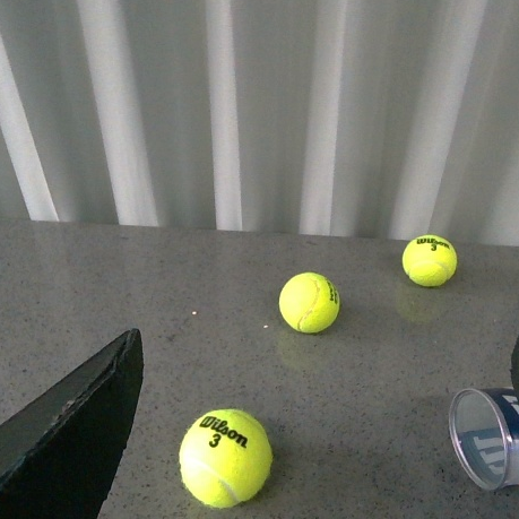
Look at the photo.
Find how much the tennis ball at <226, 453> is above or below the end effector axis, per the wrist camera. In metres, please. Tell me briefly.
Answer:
0.206 m down in the tool frame.
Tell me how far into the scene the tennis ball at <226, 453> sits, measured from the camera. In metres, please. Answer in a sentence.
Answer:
The camera is 0.311 m from the tennis ball at <226, 453>.
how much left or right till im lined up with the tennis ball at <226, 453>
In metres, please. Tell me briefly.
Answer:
0.047 m to the left.
